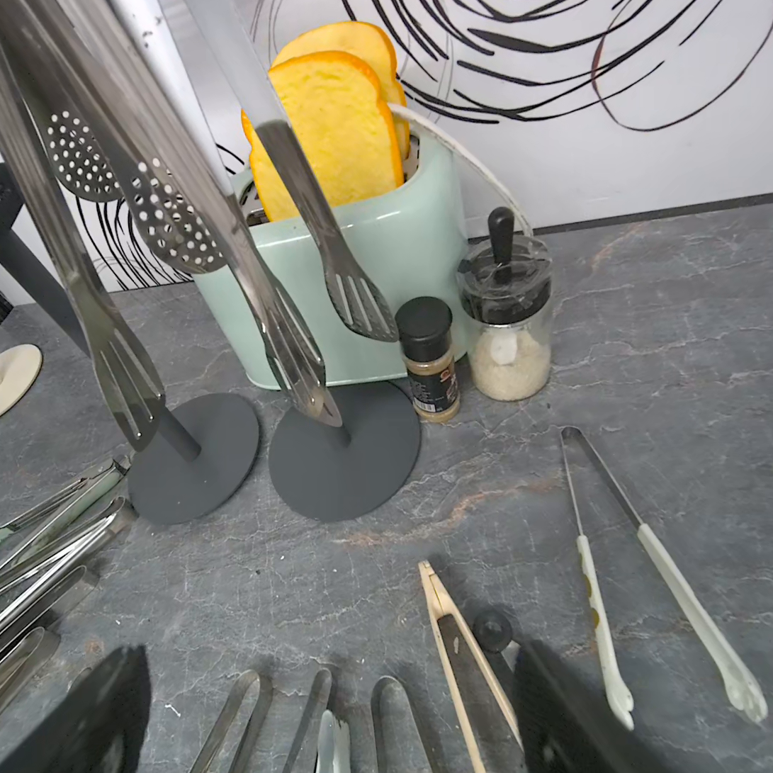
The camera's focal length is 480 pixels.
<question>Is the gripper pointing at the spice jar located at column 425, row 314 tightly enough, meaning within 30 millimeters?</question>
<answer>no</answer>
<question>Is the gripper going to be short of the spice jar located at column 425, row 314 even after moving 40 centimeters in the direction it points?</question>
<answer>no</answer>
